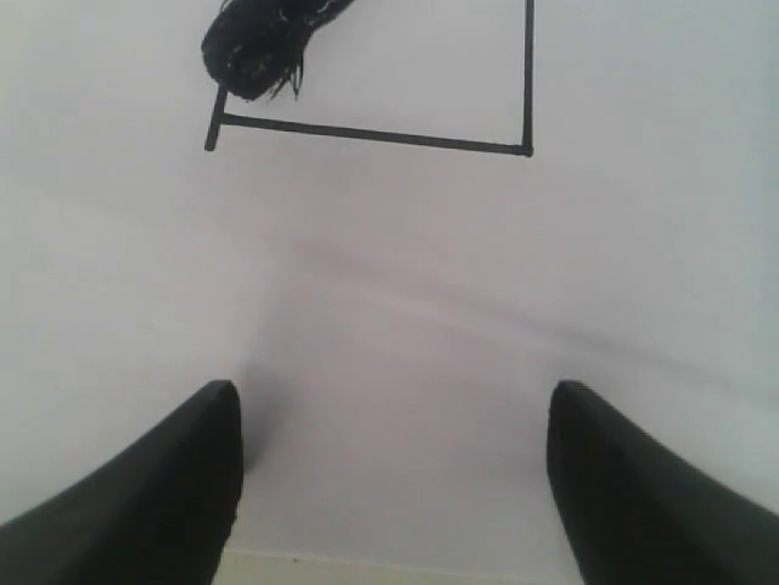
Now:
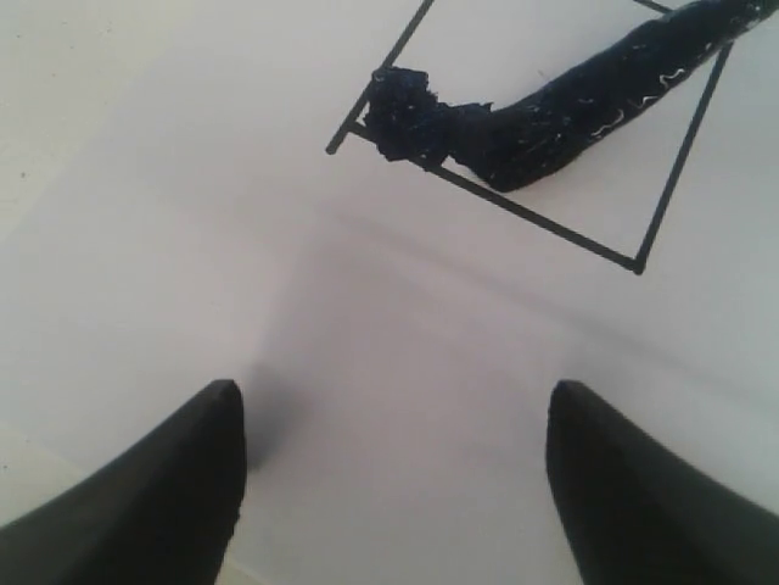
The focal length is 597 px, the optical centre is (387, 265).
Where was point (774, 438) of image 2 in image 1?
[673, 391]
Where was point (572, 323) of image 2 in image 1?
[469, 310]
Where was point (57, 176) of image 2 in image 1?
out of view
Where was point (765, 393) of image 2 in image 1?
[658, 349]
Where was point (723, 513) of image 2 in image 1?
on the gripper
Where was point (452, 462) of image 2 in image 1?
[365, 465]
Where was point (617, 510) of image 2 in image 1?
on the gripper
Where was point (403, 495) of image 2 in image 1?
[320, 506]
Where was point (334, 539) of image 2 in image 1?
[255, 561]
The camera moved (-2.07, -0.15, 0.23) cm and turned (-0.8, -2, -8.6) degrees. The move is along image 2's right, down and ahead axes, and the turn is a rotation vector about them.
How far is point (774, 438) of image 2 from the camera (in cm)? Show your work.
Same point in image 1: (673, 391)
Lens distortion: small
Corrected for the turn = (673, 391) rotated by (0.8, 2, 8.6) degrees = (676, 428)
Disparity in x = 676 − 774 = -98 px
Pixels from centre = 676 − 387 = 289 px
Depth = (focal length × move right − pixels from centre × move ahead) ÷ disparity = (597 × (-2.07) − 289 × 0.23) ÷ (-98) = (-1235.79 − 66.47) ÷ (-98) = -1302.26 ÷ (-98) = 13.3 cm
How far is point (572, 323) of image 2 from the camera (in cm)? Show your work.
Same point in image 1: (469, 310)
Lens distortion: small
Corrected for the turn = (469, 310) rotated by (0.8, 2, 8.6) degrees = (483, 315)
Disparity in x = 483 − 572 = -89 px
Pixels from centre = 483 − 387 = 96 px
Depth = (focal length × move right − pixels from centre × move ahead) ÷ disparity = (597 × (-2.07) − 96 × 0.23) ÷ (-89) = (-1235.79 − 22.08) ÷ (-89) = -1257.87 ÷ (-89) = 14.1 cm
